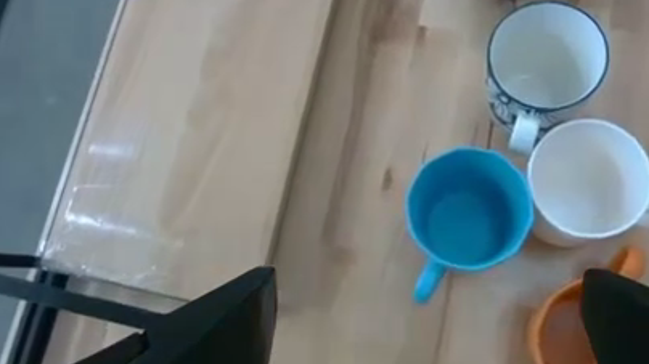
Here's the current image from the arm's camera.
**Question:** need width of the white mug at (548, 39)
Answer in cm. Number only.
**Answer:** 9.6

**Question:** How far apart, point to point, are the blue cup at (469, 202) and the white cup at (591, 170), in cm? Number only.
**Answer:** 10.8

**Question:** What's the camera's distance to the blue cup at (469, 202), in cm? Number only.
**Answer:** 44.8

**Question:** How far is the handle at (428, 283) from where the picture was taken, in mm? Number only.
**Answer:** 368

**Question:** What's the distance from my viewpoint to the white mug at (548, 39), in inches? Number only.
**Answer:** 15.3

